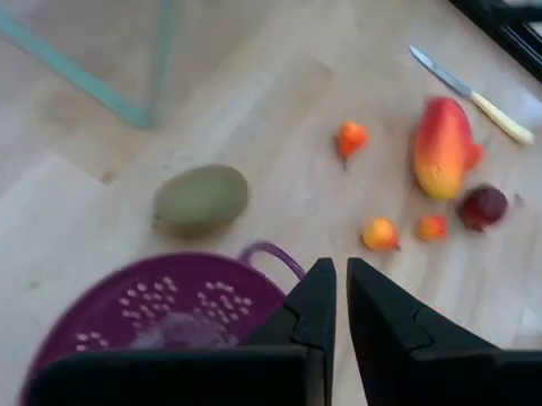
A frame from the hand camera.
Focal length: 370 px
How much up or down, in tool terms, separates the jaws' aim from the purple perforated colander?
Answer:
8.3 cm down
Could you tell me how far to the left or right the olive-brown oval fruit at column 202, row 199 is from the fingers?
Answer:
8.3 cm left
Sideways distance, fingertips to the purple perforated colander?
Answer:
7.9 cm left
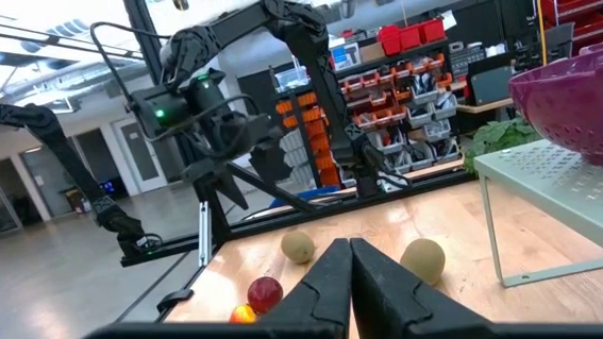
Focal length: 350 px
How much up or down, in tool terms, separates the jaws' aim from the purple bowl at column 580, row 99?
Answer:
3.8 cm up
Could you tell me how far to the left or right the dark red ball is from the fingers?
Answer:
6.1 cm left
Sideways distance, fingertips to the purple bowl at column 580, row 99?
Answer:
14.8 cm right
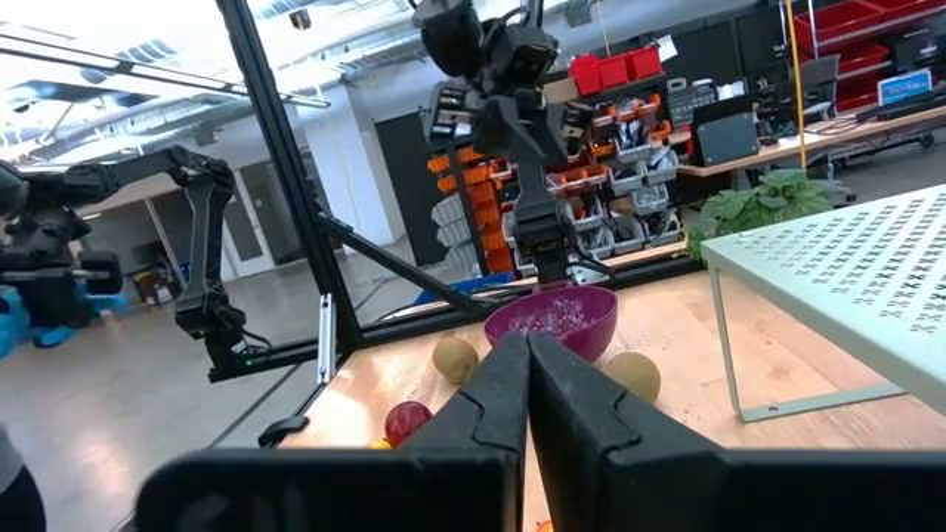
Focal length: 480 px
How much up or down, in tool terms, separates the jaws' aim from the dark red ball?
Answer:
23.5 cm down
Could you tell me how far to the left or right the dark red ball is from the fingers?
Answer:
7.6 cm left
